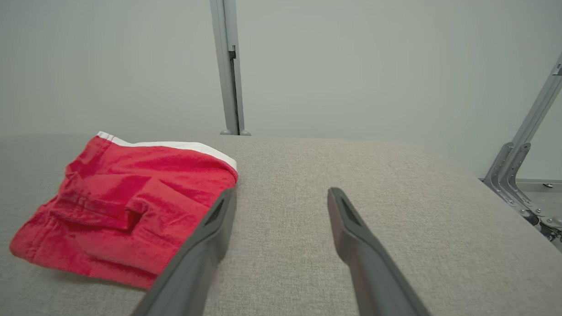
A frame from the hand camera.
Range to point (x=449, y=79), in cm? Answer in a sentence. From where the picture was taken, point (x=449, y=79) is about 71.0 cm away.
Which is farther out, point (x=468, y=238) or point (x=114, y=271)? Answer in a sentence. Of point (x=468, y=238) and point (x=114, y=271), the more remote from the camera is point (x=468, y=238).
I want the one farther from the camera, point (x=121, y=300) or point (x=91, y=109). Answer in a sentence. Looking at point (x=121, y=300) and point (x=91, y=109), the one further back is point (x=91, y=109).
